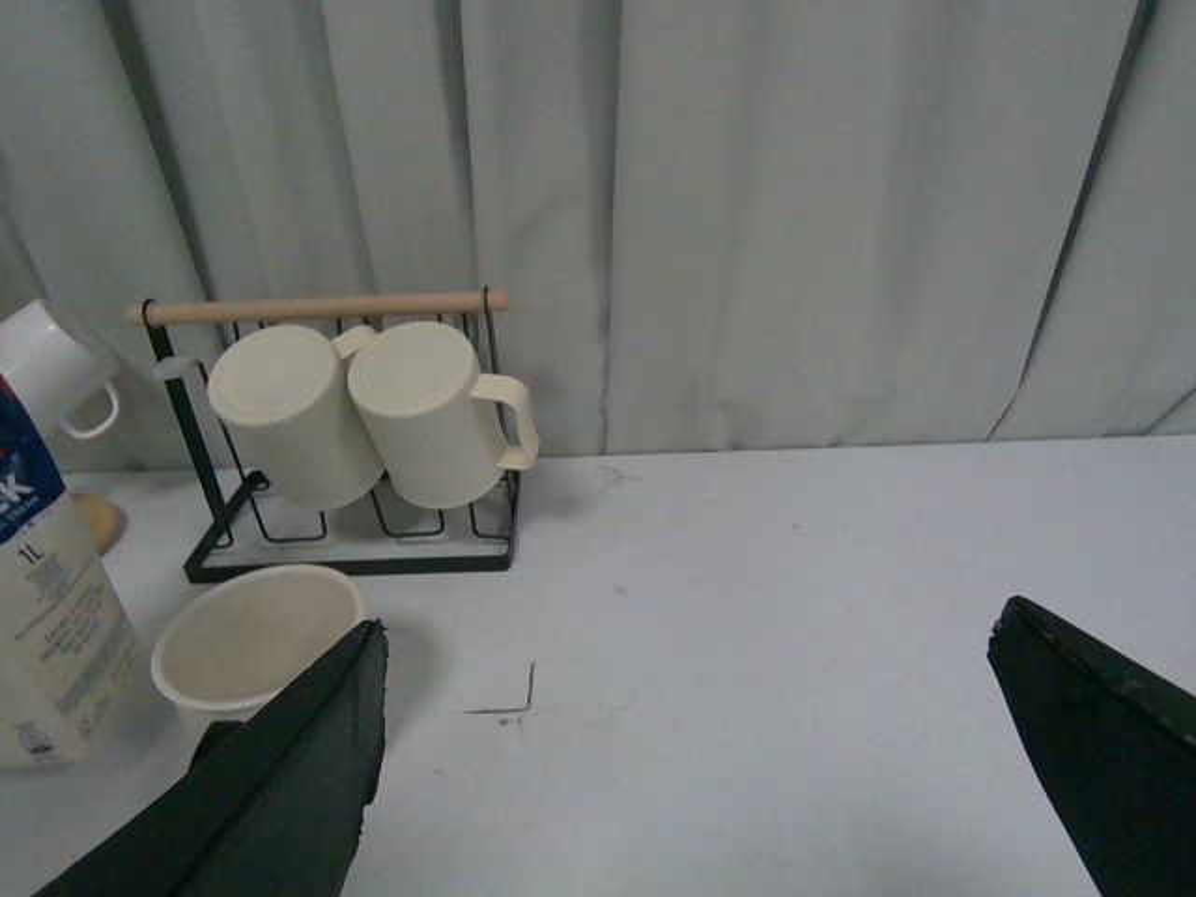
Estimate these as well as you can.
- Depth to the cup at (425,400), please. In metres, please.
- 0.417 m
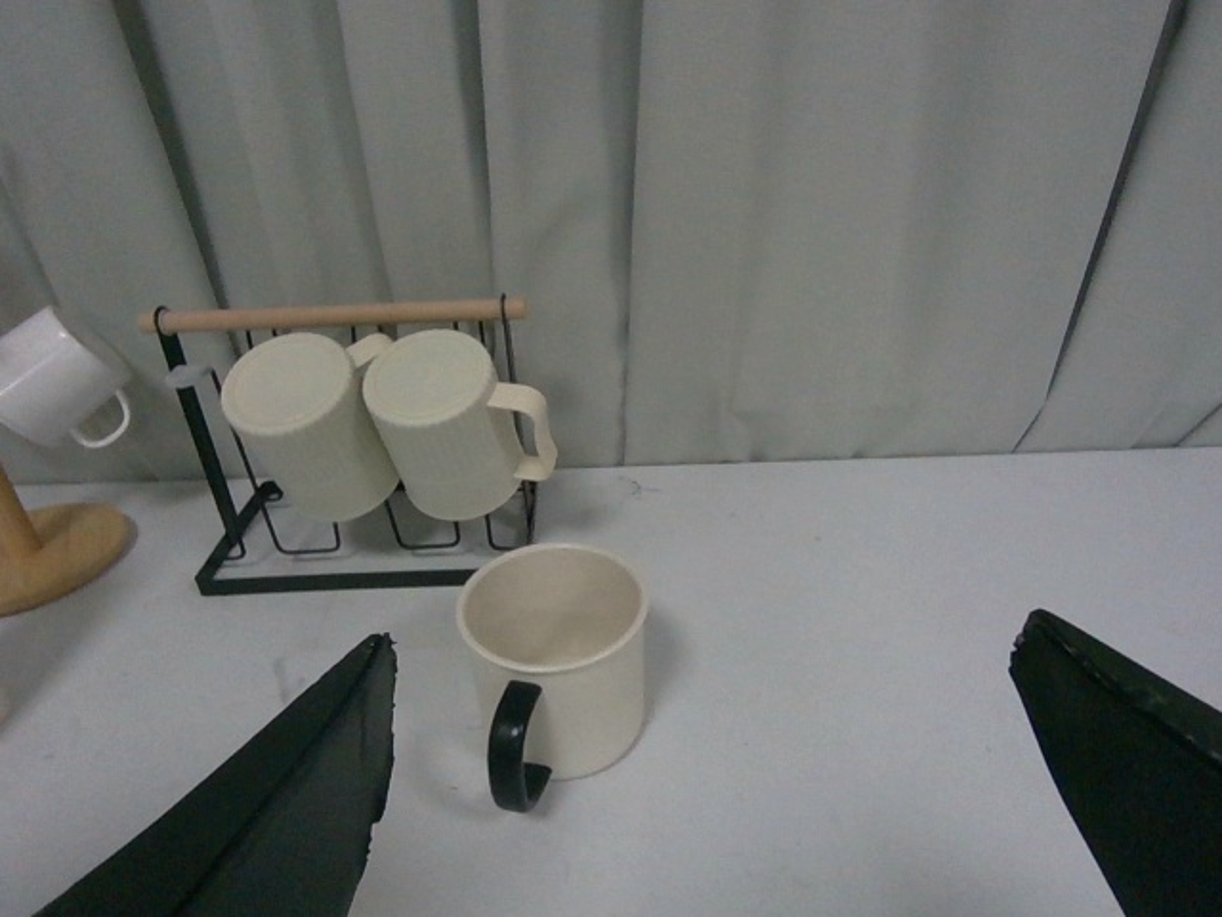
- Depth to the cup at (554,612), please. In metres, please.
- 0.437 m
